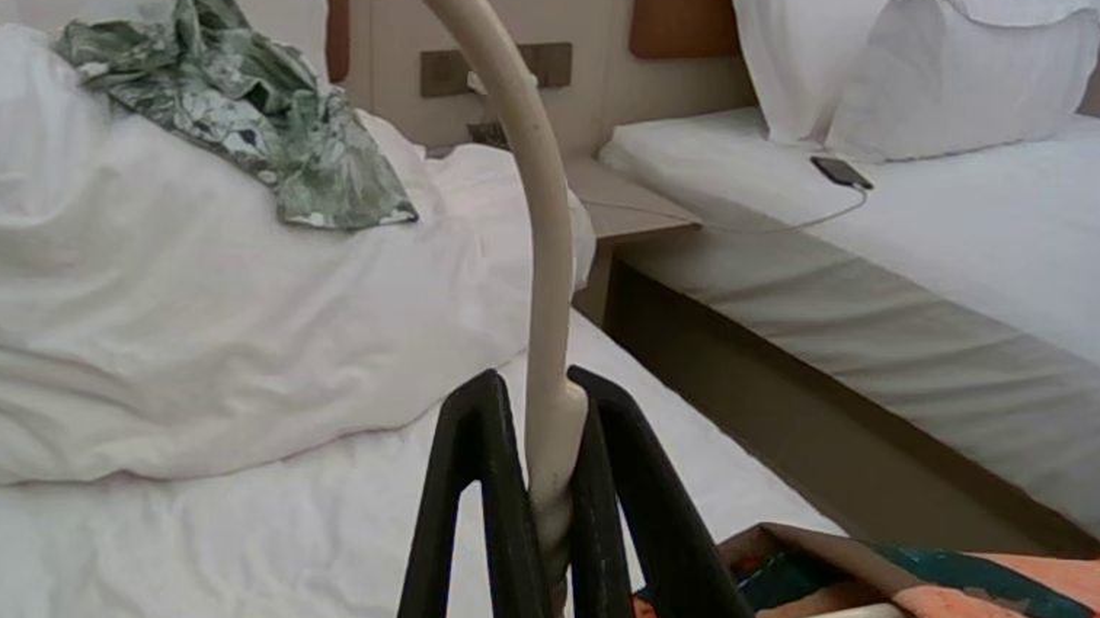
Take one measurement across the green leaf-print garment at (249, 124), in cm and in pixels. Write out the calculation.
Actual size ≈ 32.8 cm
Opposite edges: (136, 15), (360, 231)
Apparent size = √((360 - 136)² + (231 - 15)²) = 311 px
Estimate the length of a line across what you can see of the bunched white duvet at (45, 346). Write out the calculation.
Actual size ≈ 38.2 cm
Opposite edges: (15, 483), (102, 98)
Apparent size = √((102 - 15)² + (483 - 98)²) = 395 px
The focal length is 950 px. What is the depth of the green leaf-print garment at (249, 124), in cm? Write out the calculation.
Depth = focal length · actual size / apparent size = 950 · 32.8 / 311 = 100.2 cm
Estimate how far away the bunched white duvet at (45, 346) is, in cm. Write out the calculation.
Depth = focal length · actual size / apparent size = 950 · 38.2 / 395 = 91.9 cm
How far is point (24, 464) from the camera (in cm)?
90.8
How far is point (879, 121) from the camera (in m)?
1.854
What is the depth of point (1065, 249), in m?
1.523
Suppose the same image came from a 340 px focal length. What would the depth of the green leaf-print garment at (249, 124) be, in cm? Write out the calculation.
Depth = focal length · actual size / apparent size = 340 · 32.8 / 311 = 35.9 cm
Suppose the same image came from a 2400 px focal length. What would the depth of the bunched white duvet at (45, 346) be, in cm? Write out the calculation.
Depth = focal length · actual size / apparent size = 2400 · 38.2 / 395 = 232.1 cm
